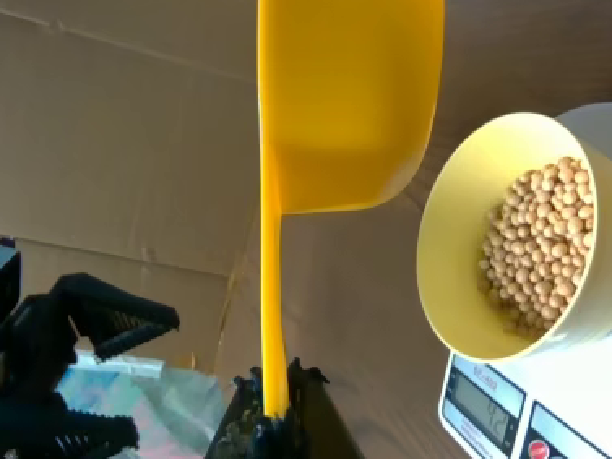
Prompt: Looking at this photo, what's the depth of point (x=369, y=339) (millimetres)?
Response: Approx. 515 millimetres.

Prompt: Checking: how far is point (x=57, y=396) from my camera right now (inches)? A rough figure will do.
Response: Approx. 13 inches.

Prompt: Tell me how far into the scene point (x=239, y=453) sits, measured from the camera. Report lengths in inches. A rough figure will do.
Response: Approx. 3 inches.

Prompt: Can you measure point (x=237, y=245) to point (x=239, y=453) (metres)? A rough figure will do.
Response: Approx. 1.00 metres.

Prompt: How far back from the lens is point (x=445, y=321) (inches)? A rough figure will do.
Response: Approx. 11 inches.

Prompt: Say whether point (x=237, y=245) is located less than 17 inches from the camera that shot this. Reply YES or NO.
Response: NO.

